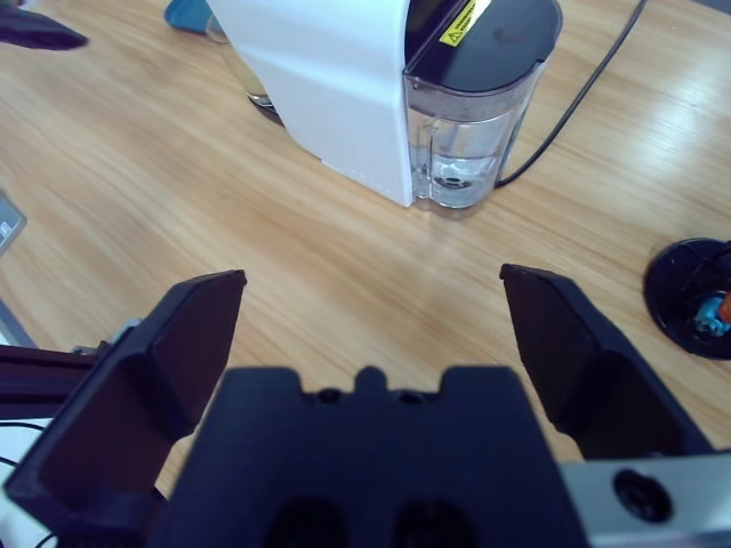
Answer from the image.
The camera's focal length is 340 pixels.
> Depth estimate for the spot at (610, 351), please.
7.1 centimeters.
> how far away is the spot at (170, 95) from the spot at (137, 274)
Straight line: 27.0 centimeters.
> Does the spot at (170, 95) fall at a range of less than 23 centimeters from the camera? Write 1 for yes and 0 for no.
0
